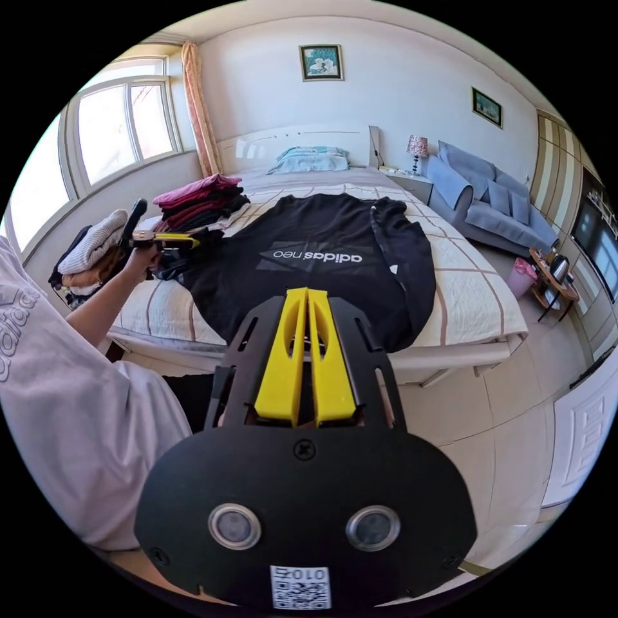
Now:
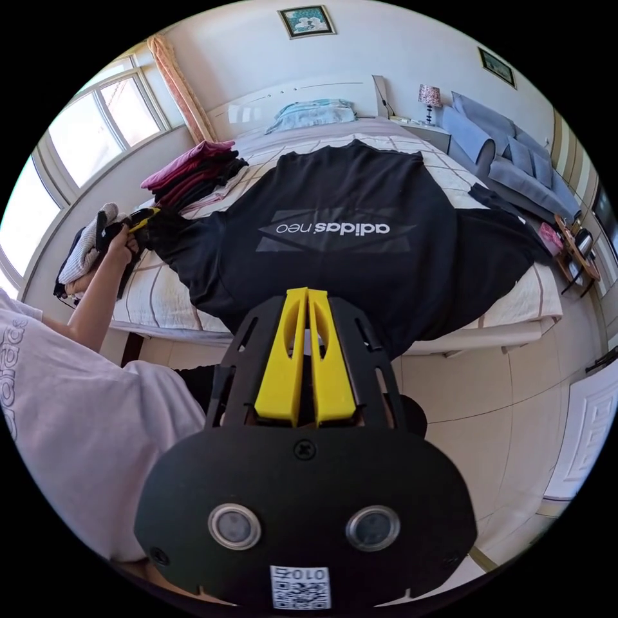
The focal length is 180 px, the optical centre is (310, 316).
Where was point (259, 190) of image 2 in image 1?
[259, 223]
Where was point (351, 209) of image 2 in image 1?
[334, 244]
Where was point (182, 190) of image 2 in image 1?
[191, 212]
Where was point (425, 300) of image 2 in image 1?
[392, 312]
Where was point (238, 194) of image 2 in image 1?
[241, 225]
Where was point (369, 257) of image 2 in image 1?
[347, 280]
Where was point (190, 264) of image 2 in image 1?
[195, 276]
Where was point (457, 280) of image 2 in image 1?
[419, 297]
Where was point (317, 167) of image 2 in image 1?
[309, 209]
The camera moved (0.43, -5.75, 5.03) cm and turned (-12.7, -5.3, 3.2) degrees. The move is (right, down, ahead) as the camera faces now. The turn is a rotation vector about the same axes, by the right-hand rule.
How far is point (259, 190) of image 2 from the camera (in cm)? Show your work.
Match in image 1: (259, 223)
Lens distortion: too large to triangulate
Depth ≈ 44.7 cm
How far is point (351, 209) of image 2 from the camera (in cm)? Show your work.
Match in image 1: (334, 244)
Lens distortion: too large to triangulate
Depth ≈ 32.8 cm
